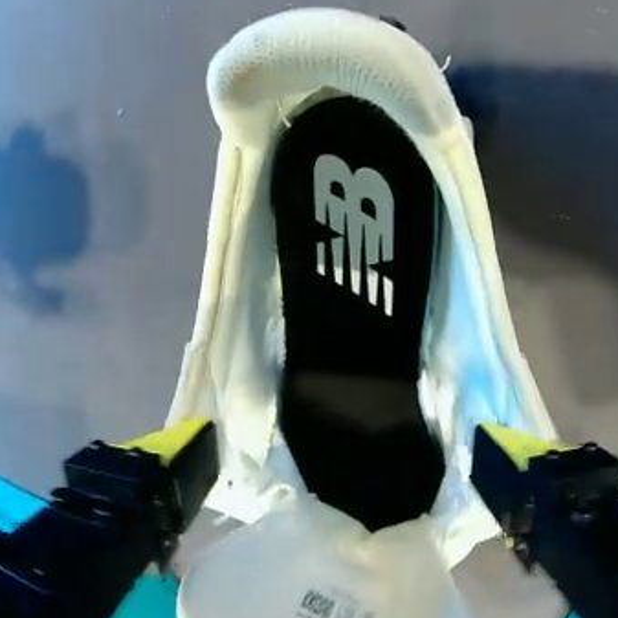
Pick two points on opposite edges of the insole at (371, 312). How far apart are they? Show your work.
Actual size ≈ 5.5 cm
Endpoints: (284, 315), (423, 311)
Size in the image = √((423 - 284)² + (315 - 311)²) = 139 px
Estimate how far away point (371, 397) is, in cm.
15.3
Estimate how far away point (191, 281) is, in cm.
19.7
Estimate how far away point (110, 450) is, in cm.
7.2
